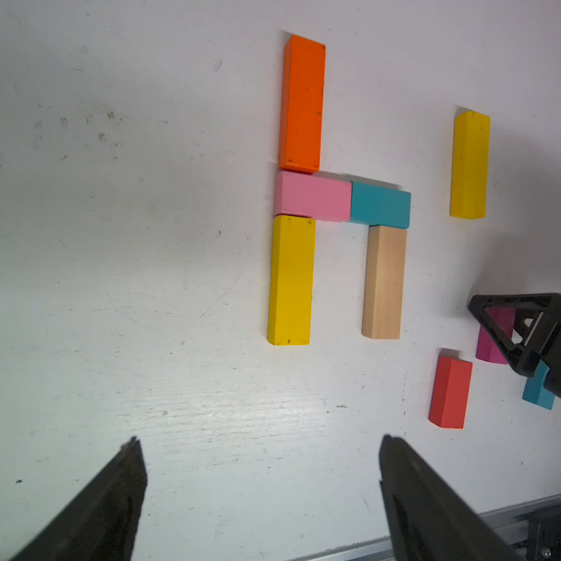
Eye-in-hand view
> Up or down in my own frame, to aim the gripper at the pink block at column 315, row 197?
Up.
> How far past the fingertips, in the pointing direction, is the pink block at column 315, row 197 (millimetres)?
Roughly 170 mm.
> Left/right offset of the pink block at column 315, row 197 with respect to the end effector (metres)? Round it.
0.03 m right.
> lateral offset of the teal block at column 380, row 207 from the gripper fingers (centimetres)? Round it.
9 cm right.
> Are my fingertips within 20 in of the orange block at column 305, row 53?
Yes.
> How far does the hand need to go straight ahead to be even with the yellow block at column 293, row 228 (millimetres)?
Roughly 157 mm.
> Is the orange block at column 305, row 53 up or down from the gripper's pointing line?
Up.
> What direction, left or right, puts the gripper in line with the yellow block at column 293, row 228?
Right.
